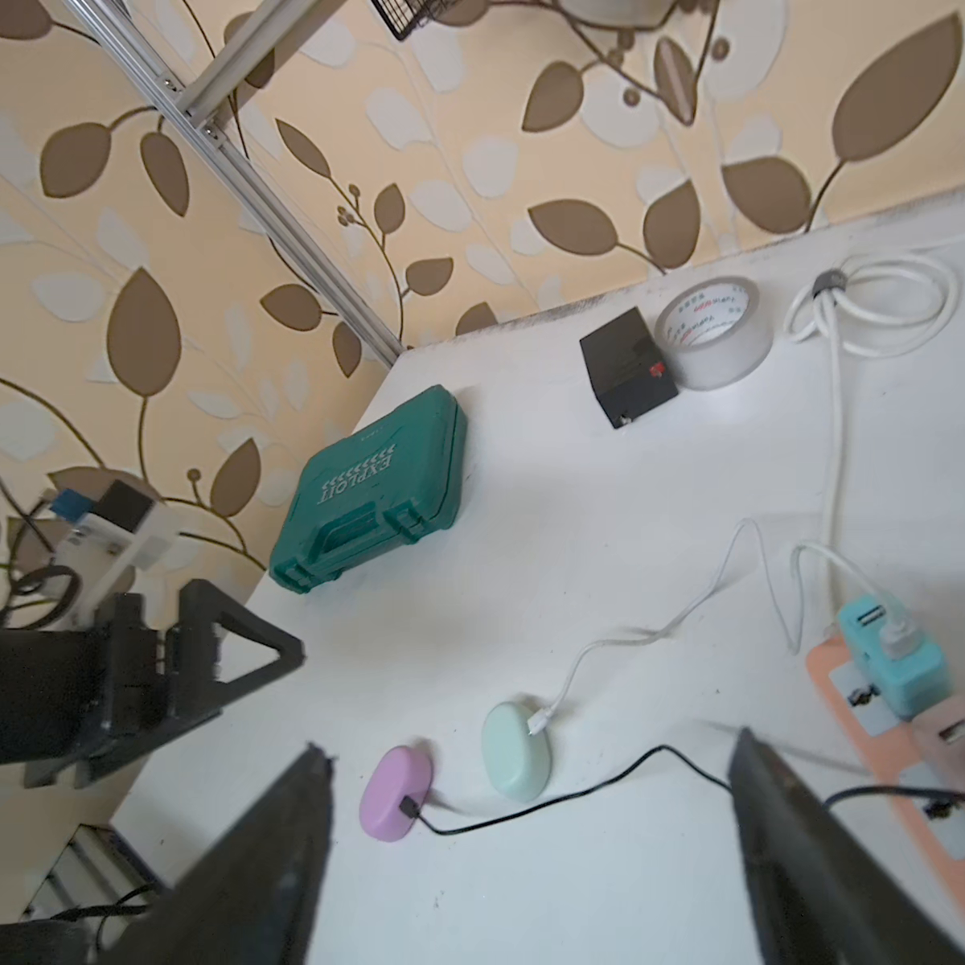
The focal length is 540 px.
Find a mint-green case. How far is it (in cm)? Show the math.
Pixel: (376, 494)
Edges: (272, 553), (464, 443)
Apparent size = √((464 − 272)² + (553 − 443)²) = 221 px
Physical size ≈ 26.6 cm
Depth = focal length × physical size / apparent size = 540 × 26.6 / 221 = 65.0 cm
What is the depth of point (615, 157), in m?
0.586
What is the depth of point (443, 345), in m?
0.875
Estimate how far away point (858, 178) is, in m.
0.531
